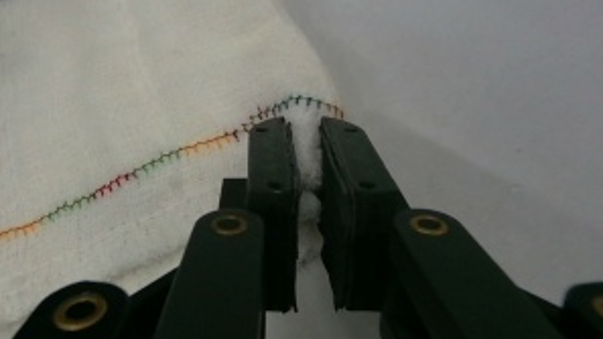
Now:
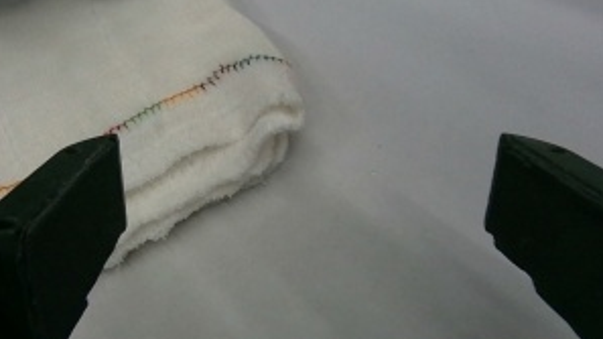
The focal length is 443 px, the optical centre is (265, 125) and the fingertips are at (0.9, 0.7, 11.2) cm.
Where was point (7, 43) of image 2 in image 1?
[25, 40]
